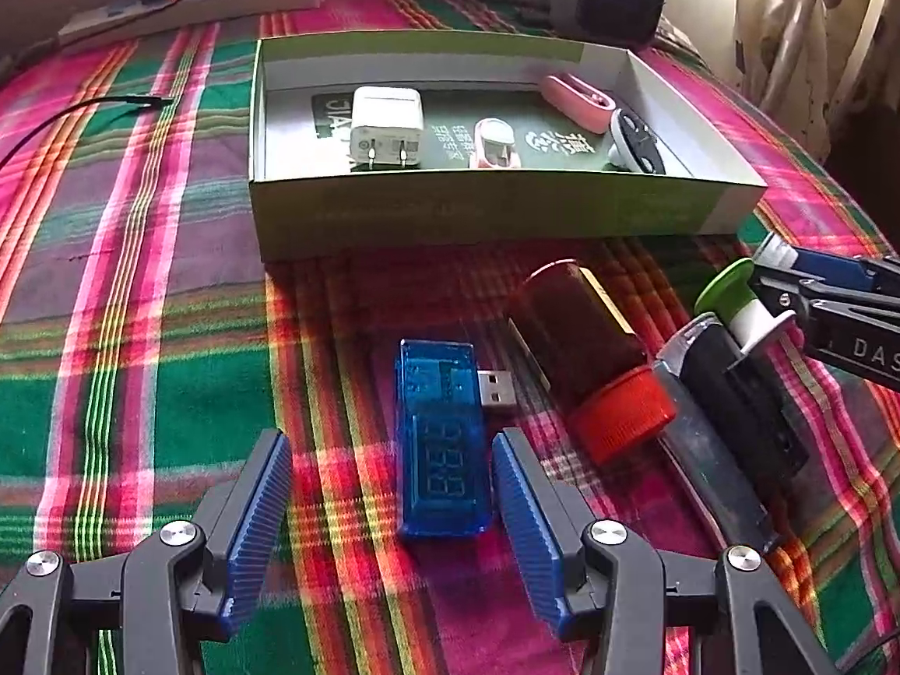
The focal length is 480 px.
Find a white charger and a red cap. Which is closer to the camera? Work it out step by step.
White charger: at (384, 122), depth ≈ 19.6 cm
Red cap: at (623, 415), depth ≈ 11.2 cm
Compare the depths: 11.2 < 19.6
Closer: red cap
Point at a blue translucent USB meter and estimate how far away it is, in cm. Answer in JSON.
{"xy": [441, 434], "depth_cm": 11.9}
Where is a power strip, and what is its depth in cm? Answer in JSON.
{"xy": [195, 6], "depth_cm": 34.8}
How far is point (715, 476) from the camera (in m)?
0.12
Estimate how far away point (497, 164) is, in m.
0.19
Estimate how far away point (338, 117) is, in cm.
23.6
